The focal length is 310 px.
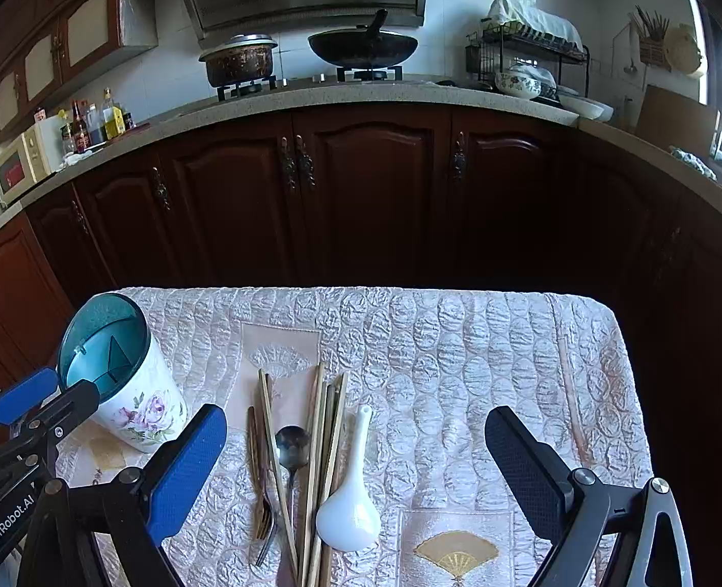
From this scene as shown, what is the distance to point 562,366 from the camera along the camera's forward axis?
305mm

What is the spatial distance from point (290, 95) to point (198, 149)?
29.2cm

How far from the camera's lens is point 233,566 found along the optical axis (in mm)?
176

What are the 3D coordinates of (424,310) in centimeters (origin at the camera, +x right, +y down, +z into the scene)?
(7.3, 1.9, 35.5)

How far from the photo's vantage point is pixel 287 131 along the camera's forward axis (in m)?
0.71

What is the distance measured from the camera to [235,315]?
1.215ft

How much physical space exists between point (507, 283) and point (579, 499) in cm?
107.9

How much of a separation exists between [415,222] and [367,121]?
32.0 centimetres

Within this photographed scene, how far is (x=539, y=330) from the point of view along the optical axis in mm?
332

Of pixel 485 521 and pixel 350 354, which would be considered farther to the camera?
pixel 350 354

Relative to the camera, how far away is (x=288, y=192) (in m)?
0.81

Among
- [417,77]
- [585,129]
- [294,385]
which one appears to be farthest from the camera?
[417,77]

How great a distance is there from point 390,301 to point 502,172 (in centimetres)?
65.8

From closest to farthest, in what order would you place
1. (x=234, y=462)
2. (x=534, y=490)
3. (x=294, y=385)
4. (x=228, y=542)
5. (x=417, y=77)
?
(x=534, y=490) → (x=228, y=542) → (x=234, y=462) → (x=294, y=385) → (x=417, y=77)

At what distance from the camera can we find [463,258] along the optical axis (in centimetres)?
95.7

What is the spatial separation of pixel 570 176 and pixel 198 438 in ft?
3.38

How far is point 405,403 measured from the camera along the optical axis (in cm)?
31.2

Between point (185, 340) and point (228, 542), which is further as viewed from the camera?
point (185, 340)

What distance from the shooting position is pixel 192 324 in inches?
14.67

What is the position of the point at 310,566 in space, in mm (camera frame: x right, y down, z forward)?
(-39, 217, 178)

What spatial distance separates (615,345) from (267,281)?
0.95 m

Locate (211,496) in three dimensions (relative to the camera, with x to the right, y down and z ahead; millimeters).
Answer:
(-143, 191, 229)

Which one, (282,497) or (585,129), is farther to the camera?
(585,129)
